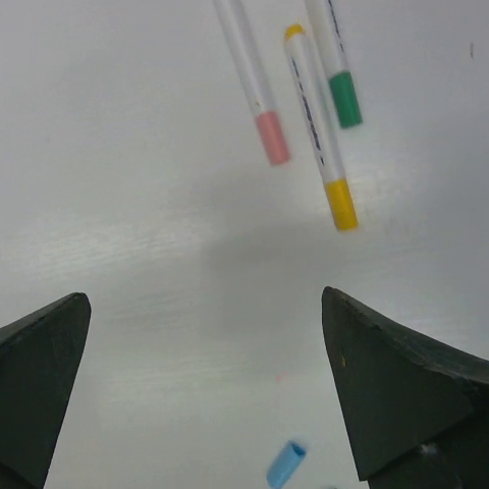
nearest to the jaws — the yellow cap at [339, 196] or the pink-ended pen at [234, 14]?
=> The yellow cap
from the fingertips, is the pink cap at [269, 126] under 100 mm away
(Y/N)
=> N
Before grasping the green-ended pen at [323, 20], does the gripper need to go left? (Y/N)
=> N
